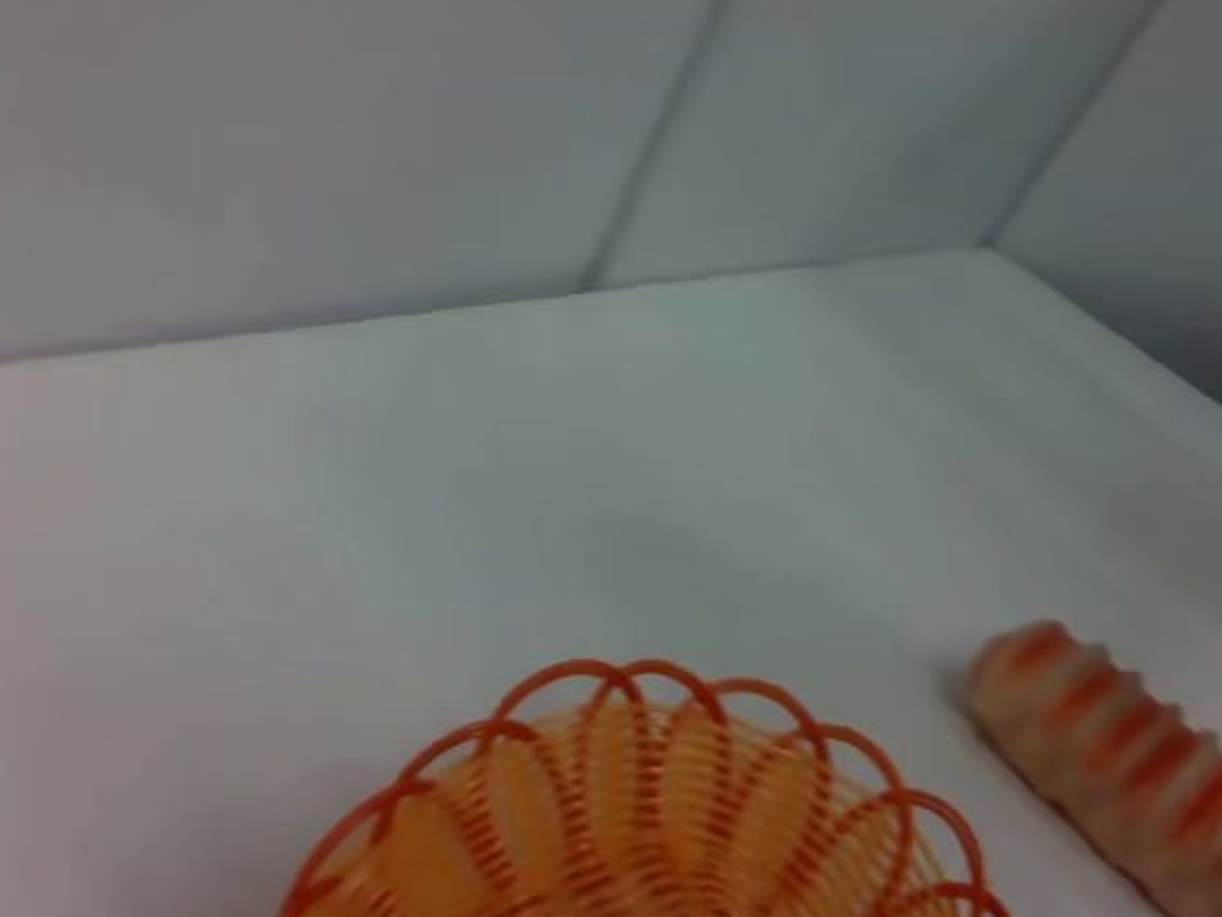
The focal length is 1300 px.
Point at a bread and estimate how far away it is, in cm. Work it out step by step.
Location: (1143, 784)
Edge pixels: (1085, 835), (1184, 724)
Size in the image = √((1184 - 1085)² + (835 - 724)²) = 149 px
Physical size ≈ 4.7 cm
Distance from the camera = focal length · physical size / size in the image = 1300 · 4.7 / 149 = 41.0 cm
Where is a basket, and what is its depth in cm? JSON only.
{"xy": [615, 819], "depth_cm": 31.3}
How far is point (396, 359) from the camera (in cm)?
49.3
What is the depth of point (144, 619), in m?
0.350
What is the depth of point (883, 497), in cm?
54.5
